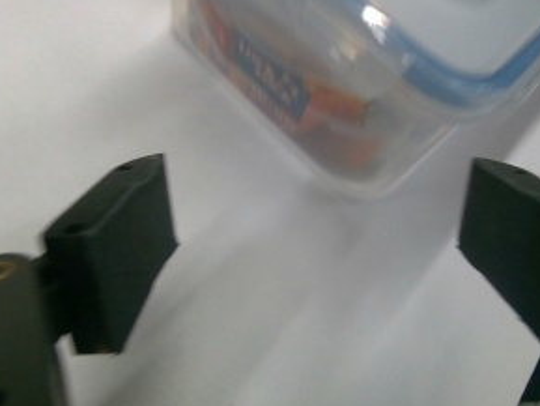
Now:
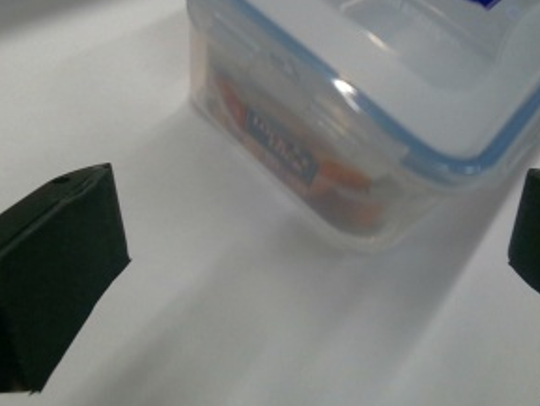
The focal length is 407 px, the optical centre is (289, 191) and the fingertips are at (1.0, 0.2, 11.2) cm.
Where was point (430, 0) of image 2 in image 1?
out of view
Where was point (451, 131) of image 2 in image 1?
[464, 47]
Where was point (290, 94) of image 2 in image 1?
[280, 6]
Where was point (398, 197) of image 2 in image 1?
[397, 130]
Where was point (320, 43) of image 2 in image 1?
out of view
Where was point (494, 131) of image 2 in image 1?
[510, 52]
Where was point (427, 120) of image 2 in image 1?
[435, 32]
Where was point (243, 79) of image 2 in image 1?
out of view
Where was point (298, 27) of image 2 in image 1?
out of view
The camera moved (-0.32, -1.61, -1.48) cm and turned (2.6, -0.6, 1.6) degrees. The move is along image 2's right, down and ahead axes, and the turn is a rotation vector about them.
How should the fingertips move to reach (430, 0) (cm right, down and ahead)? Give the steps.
Same point in image 1: out of view, so can't triangulate
Depth by eye ≈ 15.1 cm
Right of the camera = (x − centre x) × depth ÷ focal length = (430 − 289) × 15.1 ÷ 407 = 5.2 cm
Down from the camera = (y − centre y) × depth ÷ focal length = (0 − 191) × 15.1 ÷ 407 = -7.1 cm
Offset = (right, down, depth) − fingertips = (5.2, -7.1, 15.1) − (1.0, 0.2, 11.2) = (4.2, -7.3, 3.9) cm
Would closing now pinch that exact spot? no
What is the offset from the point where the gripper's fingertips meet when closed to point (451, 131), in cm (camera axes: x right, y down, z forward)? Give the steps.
Same point in image 1: (464, 47)
Lens distortion: small
Without the rotation = (464, 47) rotated by (-2.6, 0.6, -1.6) degrees = (463, 62)
Parallax in y = 62 − 131 = -69 px
Pixels from centre = 62 − 191 = -129 px
Depth = (focal length × move down − pixels from centre × move ahead) ÷ parallax = (407 × (-1.61) − (-129) × (-1.48)) ÷ (-69) = (-655.27 − 190.92) ÷ (-69) = -846.19 ÷ (-69) = 12.3 cm
Right of the camera = (x − centre x) × depth ÷ focal length = (451 − 289) × 12.3 ÷ 407 = 4.9 cm
Down from the camera = (y − centre y) × depth ÷ focal length = (131 − 191) × 12.3 ÷ 407 = -1.8 cm
Offset = (right, down, depth) − fingertips = (4.9, -1.8, 12.3) − (1.0, 0.2, 11.2) = (3.9, -2.0, 1.1) cm
Would closing now pinch that exact spot? no
